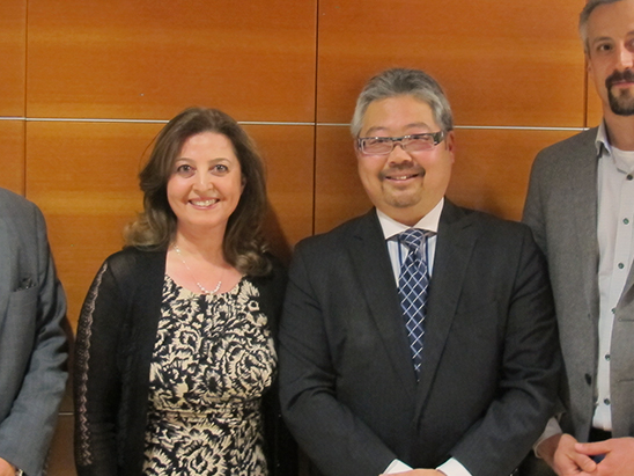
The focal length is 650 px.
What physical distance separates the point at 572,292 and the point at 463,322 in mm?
432

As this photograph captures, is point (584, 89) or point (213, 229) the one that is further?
point (584, 89)

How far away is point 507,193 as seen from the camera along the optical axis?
300cm

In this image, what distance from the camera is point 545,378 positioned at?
2187 millimetres

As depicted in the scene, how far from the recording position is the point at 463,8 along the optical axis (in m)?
2.91

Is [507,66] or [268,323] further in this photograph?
[507,66]

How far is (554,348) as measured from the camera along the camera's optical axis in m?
2.27

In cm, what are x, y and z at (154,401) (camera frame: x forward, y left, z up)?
(222, 56, -57)

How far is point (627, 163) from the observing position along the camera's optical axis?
2365mm

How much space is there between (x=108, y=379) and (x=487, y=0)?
7.37 feet

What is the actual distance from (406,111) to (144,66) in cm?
112

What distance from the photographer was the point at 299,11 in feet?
9.11

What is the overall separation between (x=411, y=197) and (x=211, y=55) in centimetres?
109

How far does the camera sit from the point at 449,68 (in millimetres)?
2914

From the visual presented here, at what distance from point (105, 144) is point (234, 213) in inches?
25.2

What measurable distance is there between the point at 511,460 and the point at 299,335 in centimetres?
78

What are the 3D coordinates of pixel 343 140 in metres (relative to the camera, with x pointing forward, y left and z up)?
(2.85, -0.11, 0.42)

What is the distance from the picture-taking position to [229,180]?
2.35 m

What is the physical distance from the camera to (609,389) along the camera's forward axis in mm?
2285

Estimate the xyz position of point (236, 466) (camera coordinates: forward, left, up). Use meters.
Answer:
(2.26, 0.28, -0.79)

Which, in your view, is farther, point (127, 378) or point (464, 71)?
point (464, 71)
